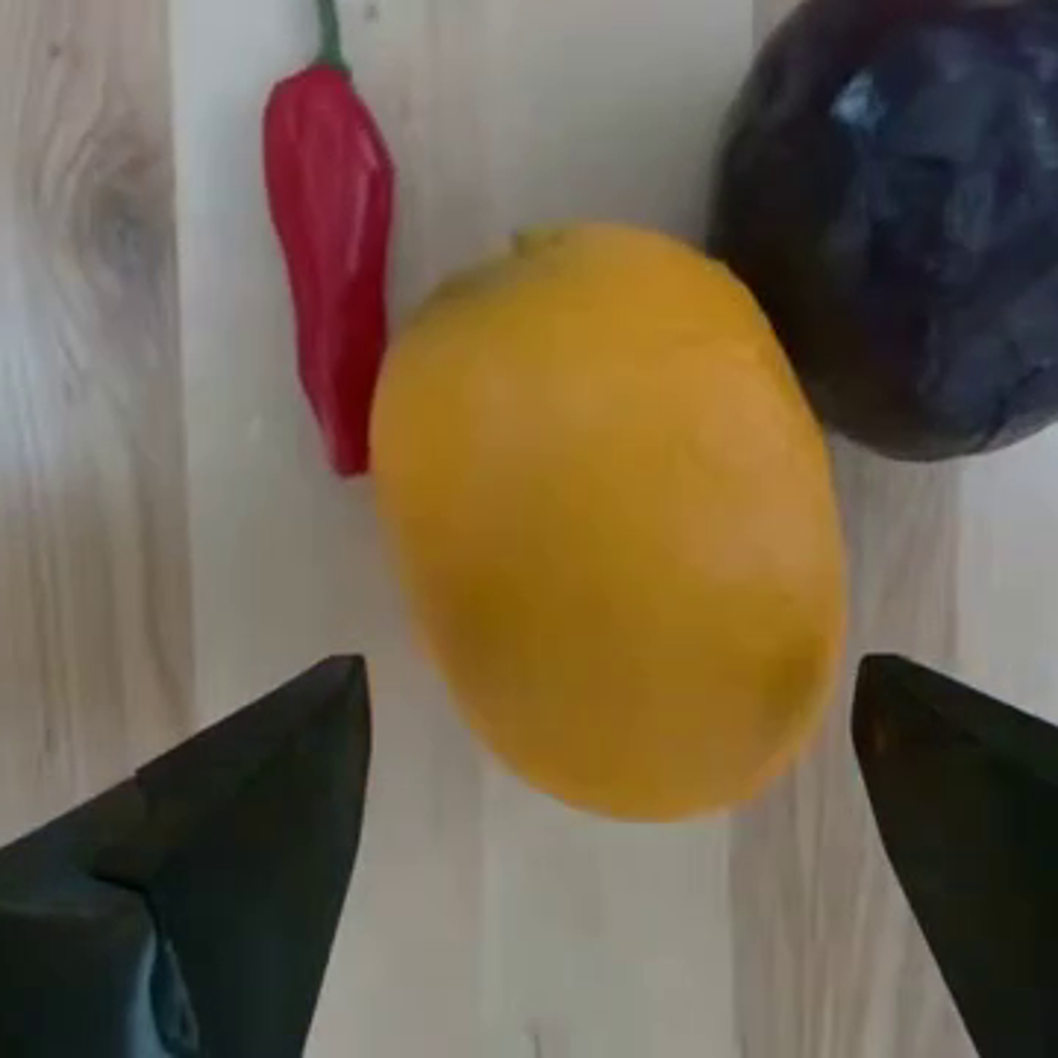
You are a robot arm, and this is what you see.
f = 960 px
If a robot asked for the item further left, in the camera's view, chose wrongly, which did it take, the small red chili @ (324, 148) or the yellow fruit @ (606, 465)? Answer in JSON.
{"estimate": "the yellow fruit"}
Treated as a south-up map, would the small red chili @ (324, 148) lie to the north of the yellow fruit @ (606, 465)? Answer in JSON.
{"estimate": "no"}
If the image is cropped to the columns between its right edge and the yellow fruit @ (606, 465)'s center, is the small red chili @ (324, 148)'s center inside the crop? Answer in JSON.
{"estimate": "no"}
